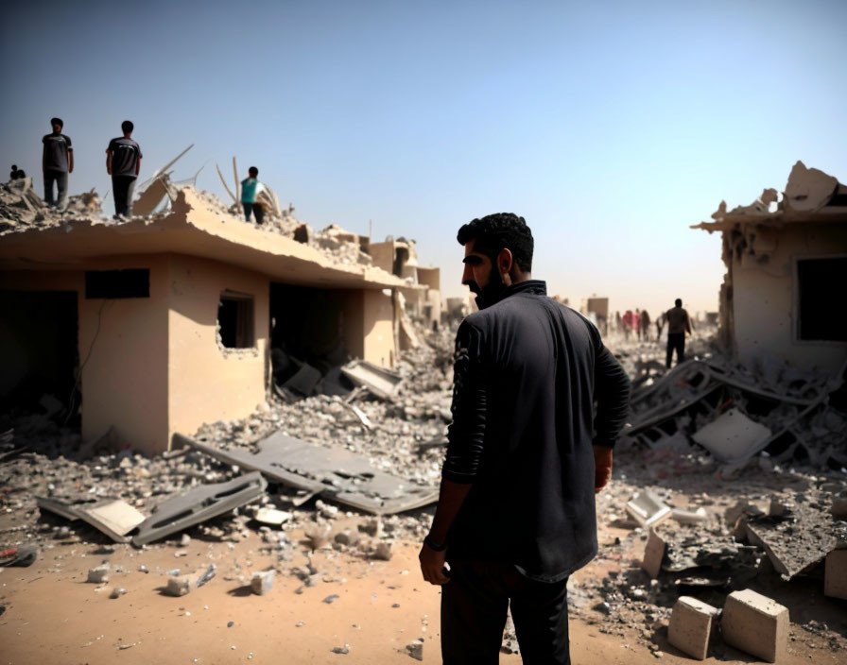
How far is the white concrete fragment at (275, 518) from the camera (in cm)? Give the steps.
Edge pixels: (256, 511), (291, 519)
Actual size ≈ 33.2 cm
Size in the image = √((291 - 256)² + (519 - 511)²) = 36 px
Focal length ≈ 520 px
Depth = focal length × actual size / size in the image = 520 × 33.2 / 36 = 479.6 cm
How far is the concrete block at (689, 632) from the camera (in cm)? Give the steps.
Edge pixels: (699, 600), (684, 654)
Actual size ≈ 31.6 cm
Size in the image = √((699 - 684)² + (654 - 600)²) = 56 px
Depth = focal length × actual size / size in the image = 520 × 31.6 / 56 = 293.4 cm
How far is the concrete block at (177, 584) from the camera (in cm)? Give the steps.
Edge pixels: (162, 588), (192, 588)
Actual size ≈ 20.1 cm
Size in the image = 192 - 162 = 30 px
Depth = focal length × actual size / size in the image = 520 × 20.1 / 30 = 348.4 cm
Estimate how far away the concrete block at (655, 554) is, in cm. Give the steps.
Edge pixels: (659, 534), (648, 576)
Actual size ≈ 31.4 cm
Size in the image = √((659 - 648)² + (576 - 534)²) = 43 px
Depth = focal length × actual size / size in the image = 520 × 31.4 / 43 = 379.7 cm
